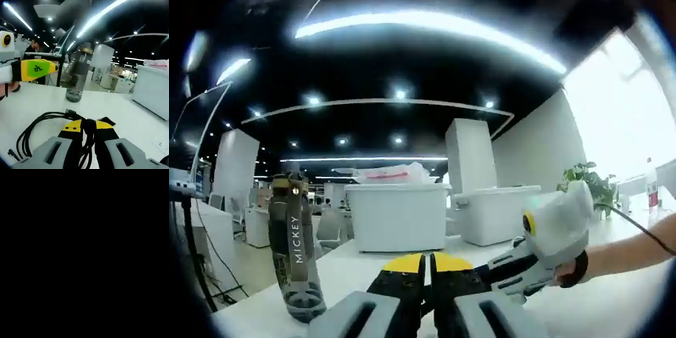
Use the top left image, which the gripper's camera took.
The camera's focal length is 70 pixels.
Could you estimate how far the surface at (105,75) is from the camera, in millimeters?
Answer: 3660 mm.
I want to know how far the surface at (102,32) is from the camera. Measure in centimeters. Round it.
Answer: 324 cm.
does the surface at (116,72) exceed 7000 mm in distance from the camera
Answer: No.
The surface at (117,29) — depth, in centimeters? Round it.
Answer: 246 cm.
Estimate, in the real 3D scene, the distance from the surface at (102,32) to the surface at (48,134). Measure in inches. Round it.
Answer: 173 in.
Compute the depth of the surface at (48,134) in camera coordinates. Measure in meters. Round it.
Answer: 0.13 m.
